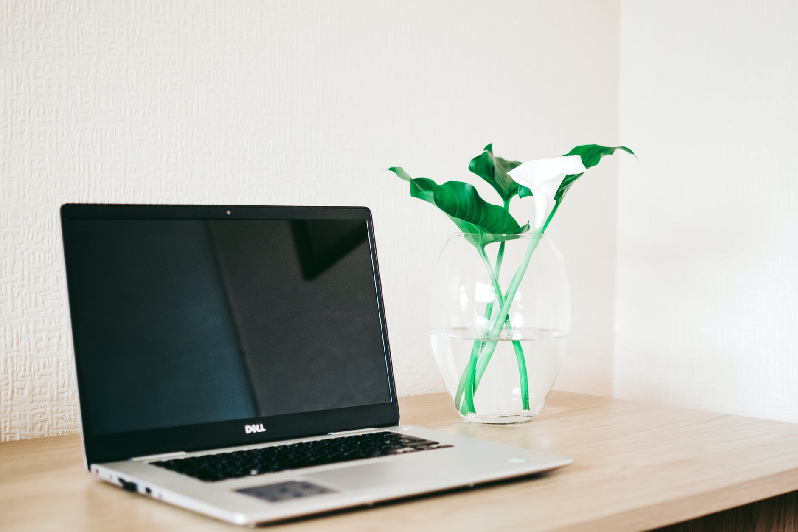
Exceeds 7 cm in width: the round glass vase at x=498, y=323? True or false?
True
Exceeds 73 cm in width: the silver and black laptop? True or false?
False
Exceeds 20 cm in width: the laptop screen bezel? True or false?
True
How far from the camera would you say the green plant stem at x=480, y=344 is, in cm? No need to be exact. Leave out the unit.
118
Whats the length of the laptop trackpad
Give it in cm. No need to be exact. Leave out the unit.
11
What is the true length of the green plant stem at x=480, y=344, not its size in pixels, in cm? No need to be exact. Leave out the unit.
23
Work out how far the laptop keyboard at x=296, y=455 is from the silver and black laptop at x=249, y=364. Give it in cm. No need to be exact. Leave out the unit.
12
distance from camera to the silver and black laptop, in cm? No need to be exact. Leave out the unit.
107
